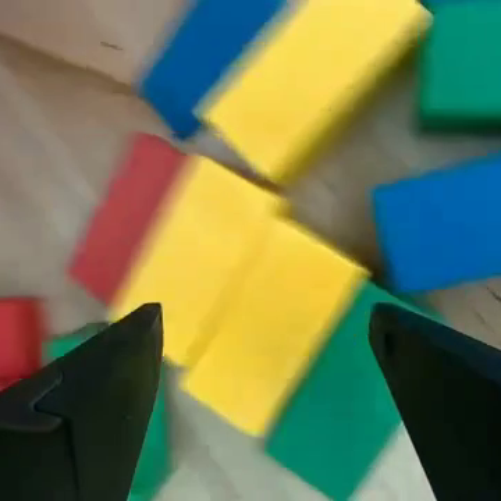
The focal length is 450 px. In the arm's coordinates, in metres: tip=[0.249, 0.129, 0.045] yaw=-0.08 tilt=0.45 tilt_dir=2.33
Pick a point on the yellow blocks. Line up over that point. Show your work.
Yellow blocks: pixel (235, 301)
Spot straight below the gripper: (301, 312)
Error right in the image ≈ -0.019 m
Error up in the image ≈ 0.002 m
Image right, in the arm's axes = (cos(yaw), sin(yaw)) = (cos(-0.08), sin(-0.08)) = (0.997, -0.080)
Image up, in the arm's axes = (-sin(yaw), cos(yaw)) = (0.080, 0.997)
Move = error right × image right + error up × image up = -0.019 × (0.997, -0.080) + 0.002 × (0.080, 0.997) = (-0.019, 0.004) m
Target = tip + move = (0.249, 0.129) + (-0.019, 0.004) = (0.230, 0.133) m
Distance to move = √((-0.019)² + 0.004²) = 0.019 m
Already lined up (within 0.02 m)? 0.019 < 0.02, so yes
